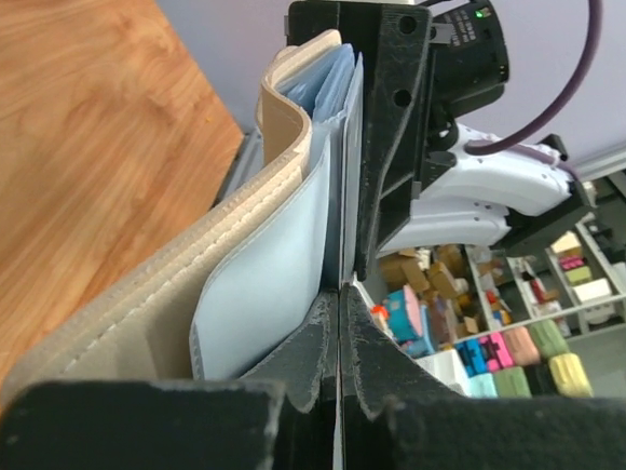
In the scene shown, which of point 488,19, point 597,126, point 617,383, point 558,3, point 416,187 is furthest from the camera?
point 617,383

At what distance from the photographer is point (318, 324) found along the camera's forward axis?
0.105 m

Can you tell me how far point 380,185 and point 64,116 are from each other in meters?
0.330

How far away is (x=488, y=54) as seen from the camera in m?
0.275

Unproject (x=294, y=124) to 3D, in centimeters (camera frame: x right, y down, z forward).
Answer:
(-0.5, -2.9, 12.2)

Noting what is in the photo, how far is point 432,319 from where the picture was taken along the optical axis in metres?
4.253

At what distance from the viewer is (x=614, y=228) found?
4454 millimetres

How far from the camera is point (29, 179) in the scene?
0.350 meters

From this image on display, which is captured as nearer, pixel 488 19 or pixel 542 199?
pixel 488 19

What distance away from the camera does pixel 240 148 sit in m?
0.694

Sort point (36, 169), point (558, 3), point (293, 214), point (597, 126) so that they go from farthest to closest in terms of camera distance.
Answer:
point (597, 126) → point (558, 3) → point (36, 169) → point (293, 214)

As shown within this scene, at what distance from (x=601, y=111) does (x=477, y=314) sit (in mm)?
3922

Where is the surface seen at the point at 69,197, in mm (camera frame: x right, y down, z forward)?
(-190, -30, 377)

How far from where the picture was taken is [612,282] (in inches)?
158.74

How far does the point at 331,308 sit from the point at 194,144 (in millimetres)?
501

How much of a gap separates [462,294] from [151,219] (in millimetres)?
4328

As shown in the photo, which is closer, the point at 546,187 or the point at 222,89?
the point at 546,187

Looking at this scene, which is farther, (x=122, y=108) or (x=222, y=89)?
(x=222, y=89)

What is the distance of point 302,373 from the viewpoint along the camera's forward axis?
0.079 metres

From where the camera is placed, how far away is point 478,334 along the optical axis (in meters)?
4.166

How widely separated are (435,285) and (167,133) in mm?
3964

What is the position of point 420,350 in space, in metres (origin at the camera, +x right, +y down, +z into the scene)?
(0.910, 0.976, 3.886)

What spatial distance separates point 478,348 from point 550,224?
3976 millimetres
